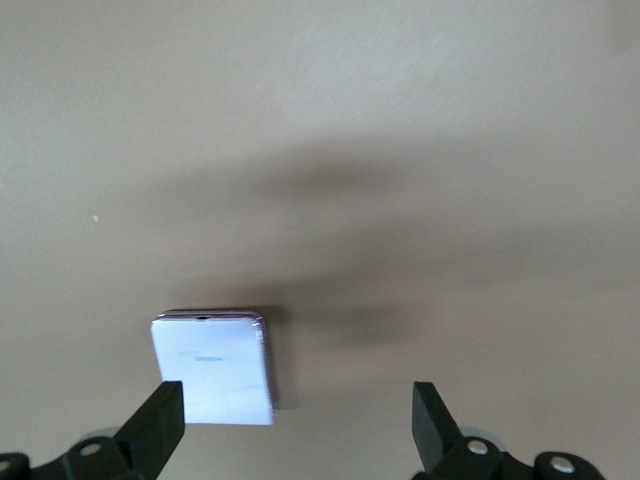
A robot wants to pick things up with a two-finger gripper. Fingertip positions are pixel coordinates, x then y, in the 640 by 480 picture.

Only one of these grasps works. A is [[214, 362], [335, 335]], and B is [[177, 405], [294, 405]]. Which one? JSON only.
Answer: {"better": "B", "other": "finger_hits_object"}

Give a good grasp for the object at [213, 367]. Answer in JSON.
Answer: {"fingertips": [[171, 378], [279, 330]]}

